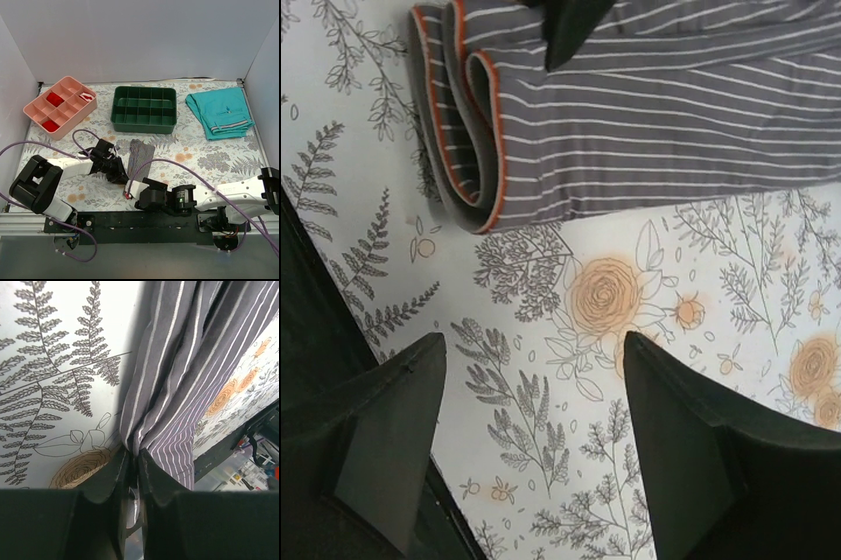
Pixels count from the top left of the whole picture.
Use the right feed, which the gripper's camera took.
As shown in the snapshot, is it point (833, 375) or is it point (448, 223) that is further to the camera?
point (833, 375)

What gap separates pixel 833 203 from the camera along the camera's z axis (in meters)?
0.286

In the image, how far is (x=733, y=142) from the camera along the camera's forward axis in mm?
229

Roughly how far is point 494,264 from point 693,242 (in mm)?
109

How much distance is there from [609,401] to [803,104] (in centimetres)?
18.4

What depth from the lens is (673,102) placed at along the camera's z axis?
20.8 cm

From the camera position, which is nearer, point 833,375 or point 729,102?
point 729,102

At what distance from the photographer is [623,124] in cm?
20.3

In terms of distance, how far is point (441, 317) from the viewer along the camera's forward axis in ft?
0.647

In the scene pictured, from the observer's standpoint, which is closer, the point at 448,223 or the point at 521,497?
the point at 448,223

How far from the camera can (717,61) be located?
0.211 metres

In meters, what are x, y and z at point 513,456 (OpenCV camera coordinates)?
(-0.024, 0.088, 0.226)

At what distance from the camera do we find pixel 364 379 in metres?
0.099

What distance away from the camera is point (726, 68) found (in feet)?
0.705

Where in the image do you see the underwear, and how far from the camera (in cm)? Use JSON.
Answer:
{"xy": [677, 117], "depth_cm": 21.1}

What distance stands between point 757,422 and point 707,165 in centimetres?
17.1

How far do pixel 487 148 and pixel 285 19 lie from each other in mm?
85

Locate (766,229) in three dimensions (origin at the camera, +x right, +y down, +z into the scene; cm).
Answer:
(11.7, -2.9, 26.7)
